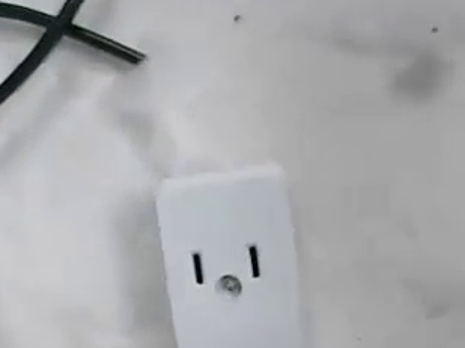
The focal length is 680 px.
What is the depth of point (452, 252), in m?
0.15
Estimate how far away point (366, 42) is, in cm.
15.6
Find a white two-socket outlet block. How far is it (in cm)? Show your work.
Pixel: (223, 222)
Edge pixels: (169, 292), (297, 275)
Apparent size = sqrt((297 - 169)**2 + (292 - 275)**2) = 129 px
Actual size ~ 2.8 cm
Distance = focal length * actual size / apparent size = 680 * 2.8 / 129 = 14.8 cm
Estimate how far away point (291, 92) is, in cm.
16.0
